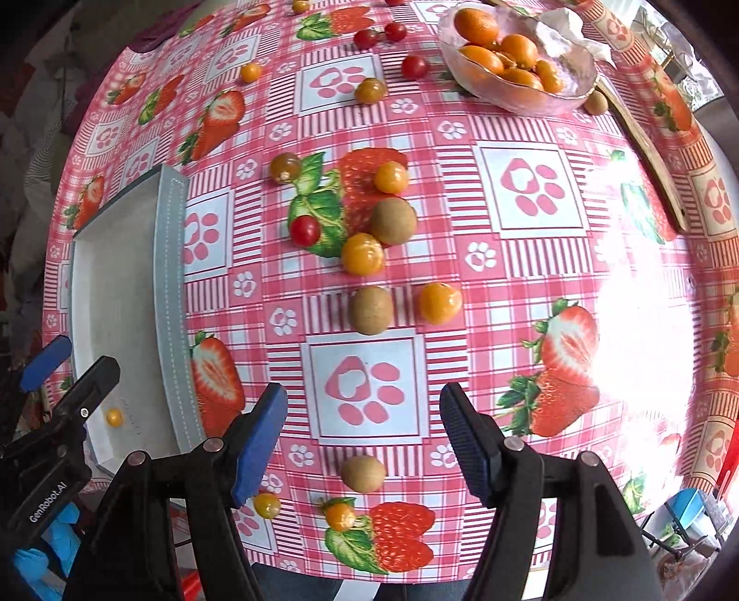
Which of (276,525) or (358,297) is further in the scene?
(276,525)

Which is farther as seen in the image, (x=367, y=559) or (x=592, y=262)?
(x=367, y=559)

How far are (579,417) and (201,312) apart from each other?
0.943ft

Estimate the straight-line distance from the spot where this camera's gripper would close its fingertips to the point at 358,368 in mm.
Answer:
44

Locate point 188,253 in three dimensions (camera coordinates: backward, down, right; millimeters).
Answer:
(-199, -51, -143)

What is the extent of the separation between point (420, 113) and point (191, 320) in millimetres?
235

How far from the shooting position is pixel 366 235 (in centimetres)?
15.3

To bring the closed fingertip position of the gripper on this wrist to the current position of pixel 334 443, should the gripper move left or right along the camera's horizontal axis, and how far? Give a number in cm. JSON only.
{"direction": "left", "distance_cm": 2.0}

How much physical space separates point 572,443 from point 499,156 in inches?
8.06

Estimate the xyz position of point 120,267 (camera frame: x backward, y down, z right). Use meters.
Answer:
(-0.216, -0.051, -0.256)

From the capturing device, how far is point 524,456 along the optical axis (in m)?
0.062

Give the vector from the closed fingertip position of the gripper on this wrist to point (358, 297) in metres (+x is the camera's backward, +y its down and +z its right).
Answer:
(-0.023, -0.046, -0.003)

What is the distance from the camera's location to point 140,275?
0.681ft

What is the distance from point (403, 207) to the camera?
147 mm

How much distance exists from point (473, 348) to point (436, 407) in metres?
0.042

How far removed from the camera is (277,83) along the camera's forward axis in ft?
0.624

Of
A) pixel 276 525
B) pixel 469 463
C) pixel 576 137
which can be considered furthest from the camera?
pixel 276 525

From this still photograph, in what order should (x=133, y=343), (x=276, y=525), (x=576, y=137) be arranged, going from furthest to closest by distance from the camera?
(x=133, y=343), (x=276, y=525), (x=576, y=137)

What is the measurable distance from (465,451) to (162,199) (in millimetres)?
247

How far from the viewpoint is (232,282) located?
0.191 meters

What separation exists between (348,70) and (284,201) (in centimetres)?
13.7

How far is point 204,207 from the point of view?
0.198m

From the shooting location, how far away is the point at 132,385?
209 millimetres

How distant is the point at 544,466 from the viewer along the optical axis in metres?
0.060

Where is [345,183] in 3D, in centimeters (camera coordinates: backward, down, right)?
(-17.6, -8.8, -1.2)

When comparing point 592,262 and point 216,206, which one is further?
point 216,206

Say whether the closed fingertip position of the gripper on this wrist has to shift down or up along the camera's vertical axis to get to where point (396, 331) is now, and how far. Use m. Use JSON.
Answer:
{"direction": "up", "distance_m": 0.027}
